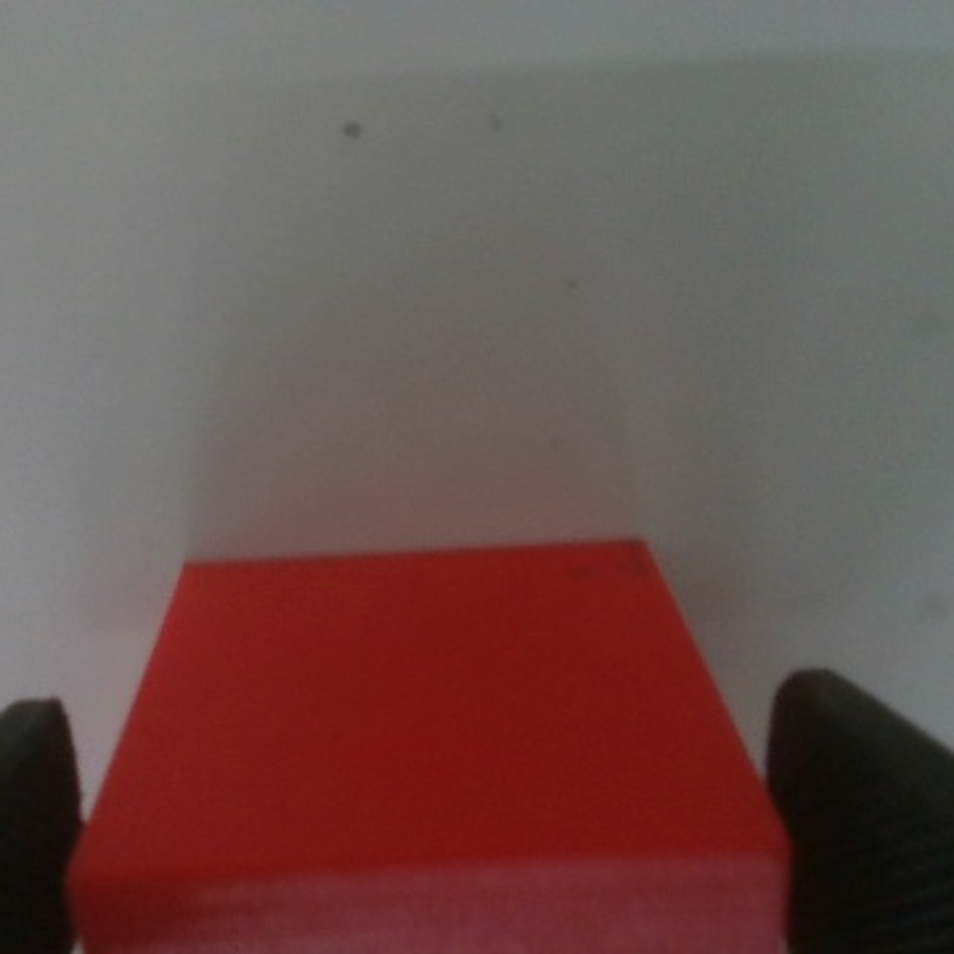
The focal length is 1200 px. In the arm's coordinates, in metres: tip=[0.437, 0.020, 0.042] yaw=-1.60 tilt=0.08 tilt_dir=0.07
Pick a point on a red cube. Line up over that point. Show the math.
Red cube: at (433, 730)
Where the gripper would land: (442, 771)
Offset right in the image ≈ -0.001 m
Offset up in the image ≈ 0.009 m
Image right, in the arm's axes = (cos(yaw), sin(yaw)) = (cos(-1.60), sin(-1.60)) = (-0.029, -1.000)
Image up, in the arm's axes = (-sin(yaw), cos(yaw)) = (1.000, -0.029)
Move = offset right · image right + offset up · image up = -0.001 · (-0.029, -1.000) + 0.009 · (1.000, -0.029) = (0.009, 0.001) m
Target = tip + move = (0.437, 0.020) + (0.009, 0.001) = (0.446, 0.021) m
Length of the move = √(0.009² + 0.001²) = 0.009 m
Lined up before moving (within 0.02 m)? 0.009 < 0.02, so yes
